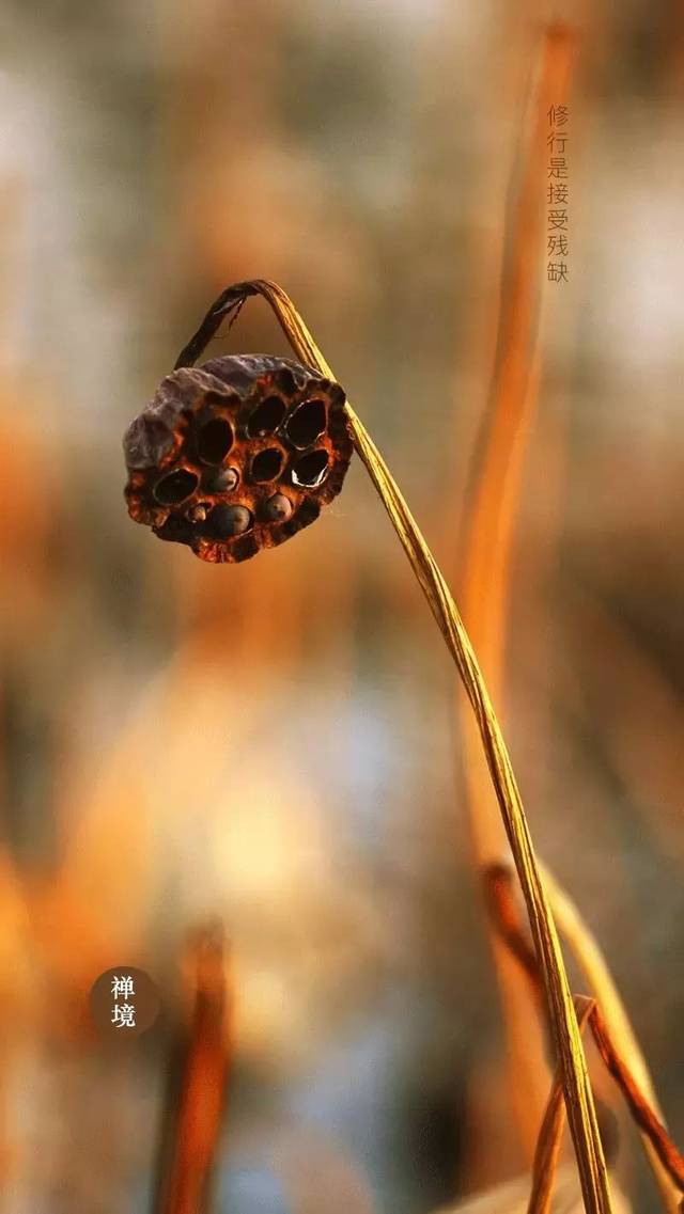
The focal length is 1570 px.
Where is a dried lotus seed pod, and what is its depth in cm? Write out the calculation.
Location: (236, 454)
Endpoints: (129, 505), (343, 406)
Apparent span = sqrt((343 - 129)**2 + (505 - 406)**2) = 236 px
Physical span ~ 8.0 cm
Distance = focal length * physical span / apparent span = 1570 * 8.0 / 236 = 53.2 cm
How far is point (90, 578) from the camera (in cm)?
74.7
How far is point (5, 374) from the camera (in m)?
0.741
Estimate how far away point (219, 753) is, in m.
0.756
